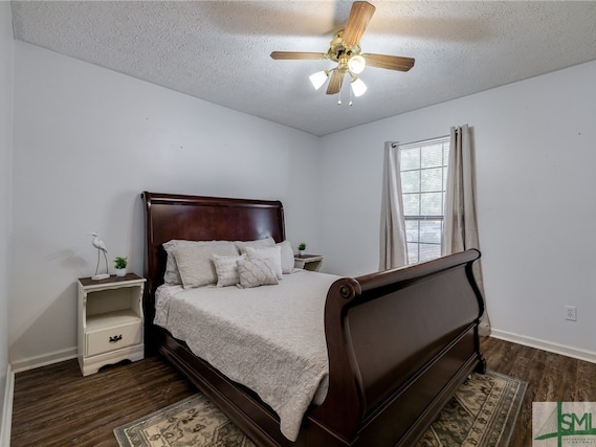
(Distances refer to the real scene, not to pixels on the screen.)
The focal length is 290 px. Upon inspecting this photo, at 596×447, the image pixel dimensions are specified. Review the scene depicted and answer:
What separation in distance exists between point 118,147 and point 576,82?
4220 mm

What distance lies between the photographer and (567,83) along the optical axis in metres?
2.59

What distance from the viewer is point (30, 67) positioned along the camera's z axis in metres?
2.38

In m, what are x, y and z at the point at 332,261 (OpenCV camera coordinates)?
(0.54, 0.59, 4.53)

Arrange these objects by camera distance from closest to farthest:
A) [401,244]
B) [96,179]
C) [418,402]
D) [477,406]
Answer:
[418,402] → [477,406] → [96,179] → [401,244]

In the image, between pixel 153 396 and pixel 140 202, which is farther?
pixel 140 202

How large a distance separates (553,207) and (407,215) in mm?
1428

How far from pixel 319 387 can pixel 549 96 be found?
328cm

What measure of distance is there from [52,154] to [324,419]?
112 inches

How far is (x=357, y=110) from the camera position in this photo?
361 cm

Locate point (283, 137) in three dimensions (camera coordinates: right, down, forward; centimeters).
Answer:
(-21, -124, 423)

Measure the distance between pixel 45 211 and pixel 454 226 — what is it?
3857 millimetres

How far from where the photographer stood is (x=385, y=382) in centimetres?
130

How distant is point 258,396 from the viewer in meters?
1.55

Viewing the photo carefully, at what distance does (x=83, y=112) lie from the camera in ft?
8.58

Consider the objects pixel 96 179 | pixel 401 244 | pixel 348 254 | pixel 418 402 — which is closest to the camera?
pixel 418 402

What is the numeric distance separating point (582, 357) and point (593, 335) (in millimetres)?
216

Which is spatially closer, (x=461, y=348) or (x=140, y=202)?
(x=461, y=348)

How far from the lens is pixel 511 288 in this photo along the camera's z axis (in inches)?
114

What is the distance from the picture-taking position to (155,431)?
5.51ft

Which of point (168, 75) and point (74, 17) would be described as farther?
point (168, 75)

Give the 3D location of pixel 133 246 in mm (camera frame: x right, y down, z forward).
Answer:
(-1602, 226, 2884)

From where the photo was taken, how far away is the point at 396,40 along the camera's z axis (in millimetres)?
2211
